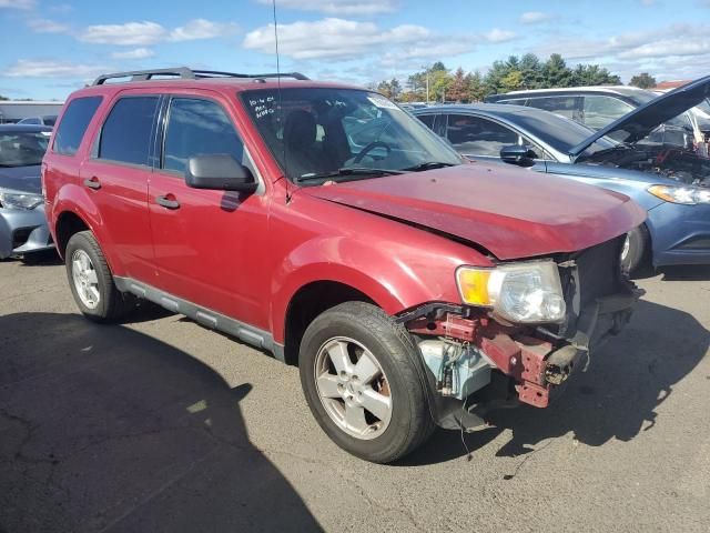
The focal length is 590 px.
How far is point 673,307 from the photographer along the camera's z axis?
5.16 meters

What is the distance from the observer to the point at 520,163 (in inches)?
228

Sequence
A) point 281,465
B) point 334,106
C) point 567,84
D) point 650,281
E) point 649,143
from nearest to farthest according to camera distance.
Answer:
point 281,465
point 334,106
point 650,281
point 649,143
point 567,84

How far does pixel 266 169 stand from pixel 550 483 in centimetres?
220

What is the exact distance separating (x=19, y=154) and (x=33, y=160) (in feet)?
0.66

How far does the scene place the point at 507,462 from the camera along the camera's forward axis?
3.03 m

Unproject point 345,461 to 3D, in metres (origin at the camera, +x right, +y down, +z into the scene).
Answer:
(-0.05, 1.01, 3.08)

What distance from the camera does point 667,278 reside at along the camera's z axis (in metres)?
6.05

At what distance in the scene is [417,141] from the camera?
4.17 meters

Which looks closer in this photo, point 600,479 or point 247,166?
point 600,479

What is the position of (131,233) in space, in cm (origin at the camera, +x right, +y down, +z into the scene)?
(-164, -24, 435)

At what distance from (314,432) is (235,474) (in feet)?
1.77

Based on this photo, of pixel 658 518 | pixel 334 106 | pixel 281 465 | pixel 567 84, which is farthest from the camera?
pixel 567 84

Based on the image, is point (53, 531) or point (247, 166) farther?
point (247, 166)

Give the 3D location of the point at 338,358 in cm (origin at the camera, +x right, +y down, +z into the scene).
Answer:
(-8, 47, 304)

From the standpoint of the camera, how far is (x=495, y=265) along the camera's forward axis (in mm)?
2525

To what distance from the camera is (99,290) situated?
4.96 m

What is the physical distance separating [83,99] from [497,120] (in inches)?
167

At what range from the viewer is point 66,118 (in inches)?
206

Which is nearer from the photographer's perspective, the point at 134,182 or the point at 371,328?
the point at 371,328

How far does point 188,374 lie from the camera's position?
4121mm

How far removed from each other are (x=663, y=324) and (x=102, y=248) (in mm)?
4575

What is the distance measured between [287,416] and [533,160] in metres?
3.94
